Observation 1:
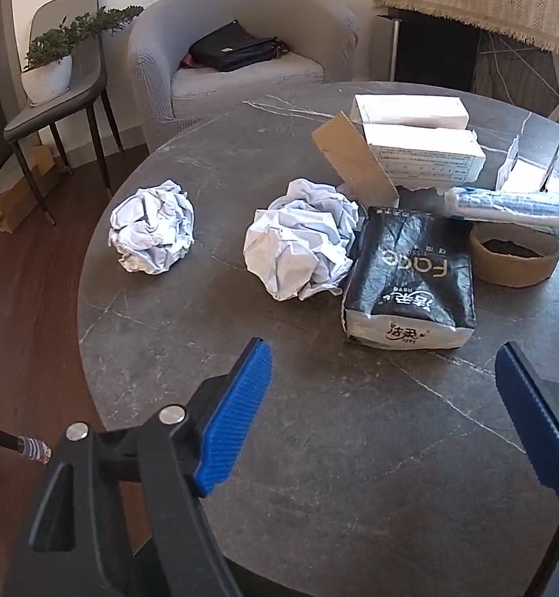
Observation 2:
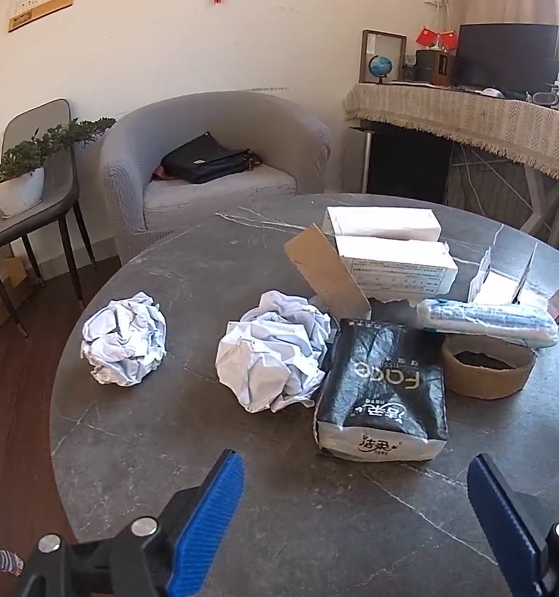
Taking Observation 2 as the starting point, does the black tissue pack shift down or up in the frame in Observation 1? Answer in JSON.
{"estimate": "up"}
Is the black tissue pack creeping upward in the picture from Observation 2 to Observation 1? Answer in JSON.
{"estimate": "yes"}
